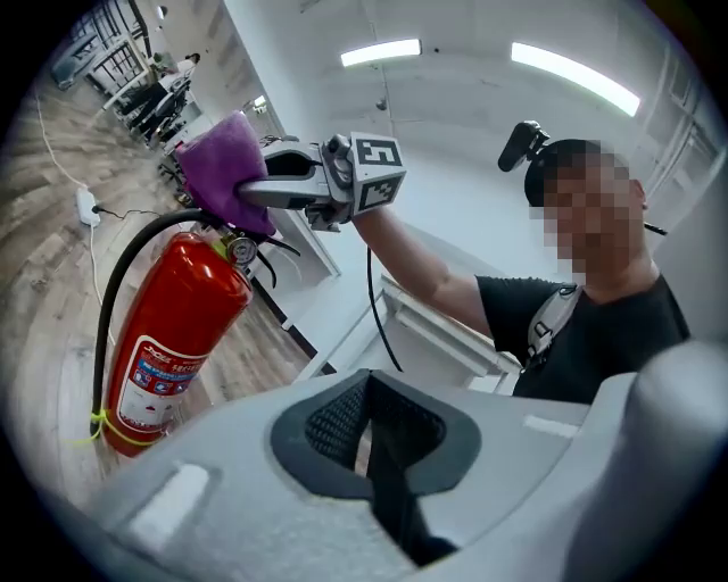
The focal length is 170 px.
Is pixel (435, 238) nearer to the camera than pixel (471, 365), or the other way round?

pixel (471, 365)

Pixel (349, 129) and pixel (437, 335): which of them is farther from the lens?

pixel (349, 129)

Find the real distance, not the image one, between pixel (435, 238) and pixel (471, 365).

106.9 cm

